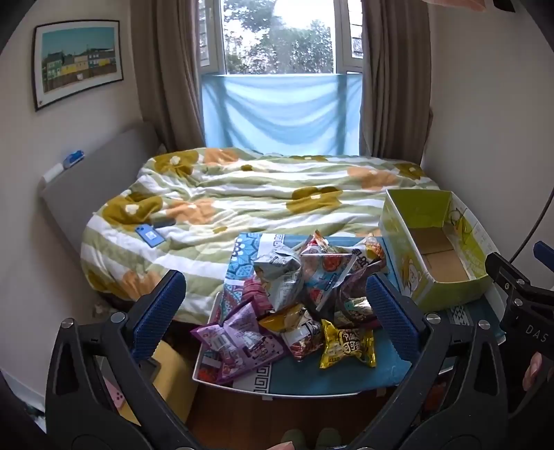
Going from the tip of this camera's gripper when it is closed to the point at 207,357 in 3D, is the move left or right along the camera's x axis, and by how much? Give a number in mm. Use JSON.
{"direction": "left", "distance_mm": 125}

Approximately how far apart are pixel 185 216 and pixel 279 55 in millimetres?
1321

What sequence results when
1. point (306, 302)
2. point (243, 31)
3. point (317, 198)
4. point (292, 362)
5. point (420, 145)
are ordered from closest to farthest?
point (292, 362), point (306, 302), point (317, 198), point (243, 31), point (420, 145)

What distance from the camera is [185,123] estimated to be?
139.0 centimetres

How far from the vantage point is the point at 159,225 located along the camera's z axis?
2.945ft

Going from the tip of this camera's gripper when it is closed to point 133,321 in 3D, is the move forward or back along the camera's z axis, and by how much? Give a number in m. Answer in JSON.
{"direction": "back", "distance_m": 0.064}

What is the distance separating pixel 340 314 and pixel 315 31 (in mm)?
1745

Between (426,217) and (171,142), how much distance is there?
171.9 cm

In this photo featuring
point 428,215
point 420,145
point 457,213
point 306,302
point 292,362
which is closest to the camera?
point 292,362

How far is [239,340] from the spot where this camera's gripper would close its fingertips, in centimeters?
24.0

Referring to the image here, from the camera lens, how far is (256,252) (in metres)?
0.540

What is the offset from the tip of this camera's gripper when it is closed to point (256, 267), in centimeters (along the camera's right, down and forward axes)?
(-3.3, 5.4, 20.3)

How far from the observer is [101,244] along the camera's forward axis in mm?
691

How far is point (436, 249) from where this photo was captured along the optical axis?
47.6 cm

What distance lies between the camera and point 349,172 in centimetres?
114.9

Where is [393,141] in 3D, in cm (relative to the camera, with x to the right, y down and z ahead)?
(93.7, -56.8, 146.6)

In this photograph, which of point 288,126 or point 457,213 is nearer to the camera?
point 457,213

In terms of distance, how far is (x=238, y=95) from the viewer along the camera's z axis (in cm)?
146.4

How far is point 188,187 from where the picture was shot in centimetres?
117.6

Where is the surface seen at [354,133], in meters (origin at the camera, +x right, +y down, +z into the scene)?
(0.631, -0.652, 1.592)

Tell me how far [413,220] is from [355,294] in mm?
368

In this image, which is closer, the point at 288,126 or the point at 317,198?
the point at 317,198

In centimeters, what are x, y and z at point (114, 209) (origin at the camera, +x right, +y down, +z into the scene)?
(-78.3, -1.2, 81.1)

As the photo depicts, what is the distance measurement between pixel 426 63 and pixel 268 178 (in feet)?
4.868

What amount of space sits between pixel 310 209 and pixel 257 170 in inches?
17.91

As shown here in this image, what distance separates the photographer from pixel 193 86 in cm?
126.0

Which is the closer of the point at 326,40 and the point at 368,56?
the point at 368,56
